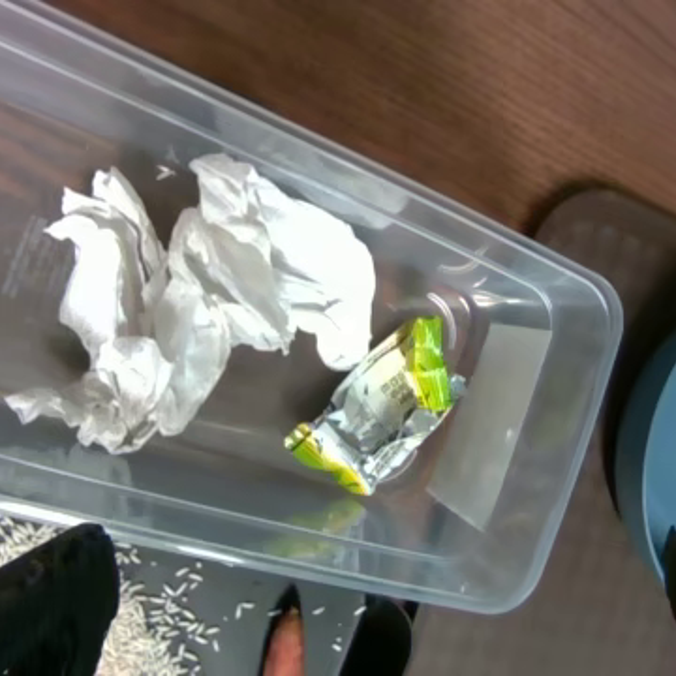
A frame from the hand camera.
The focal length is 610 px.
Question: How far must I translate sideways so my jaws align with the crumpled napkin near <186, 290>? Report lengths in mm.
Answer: 72 mm to the left

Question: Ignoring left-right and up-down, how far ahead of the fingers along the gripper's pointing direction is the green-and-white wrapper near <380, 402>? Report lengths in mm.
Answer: 182 mm

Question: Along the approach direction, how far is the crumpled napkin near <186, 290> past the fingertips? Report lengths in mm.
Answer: 134 mm

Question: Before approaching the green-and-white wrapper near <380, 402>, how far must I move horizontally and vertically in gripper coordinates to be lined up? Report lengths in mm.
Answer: 3 mm to the left, 86 mm down

